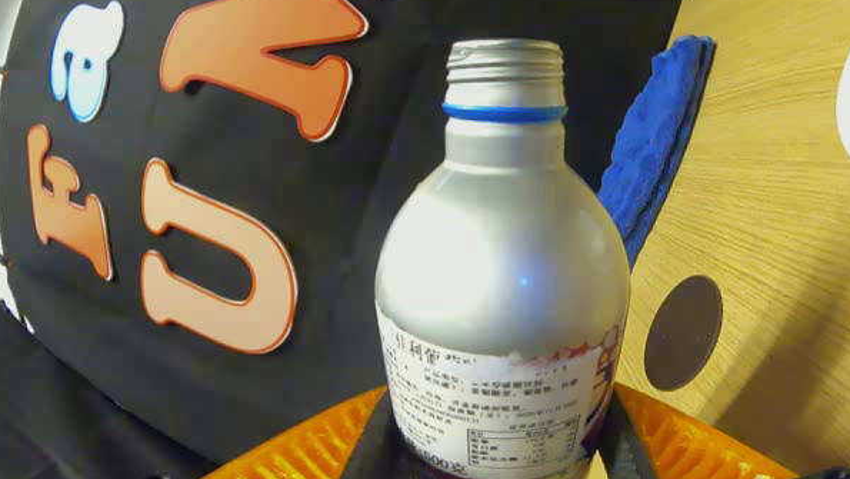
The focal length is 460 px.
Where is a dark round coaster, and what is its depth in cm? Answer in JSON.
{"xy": [682, 336], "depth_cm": 29.5}
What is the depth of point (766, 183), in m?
0.262
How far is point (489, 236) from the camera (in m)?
0.090
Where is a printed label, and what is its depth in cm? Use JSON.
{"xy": [497, 415], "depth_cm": 9.0}
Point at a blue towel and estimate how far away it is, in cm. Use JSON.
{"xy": [656, 126], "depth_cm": 44.4}
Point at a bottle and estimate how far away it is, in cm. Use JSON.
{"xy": [505, 262], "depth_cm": 8.7}
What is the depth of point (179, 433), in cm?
60.2
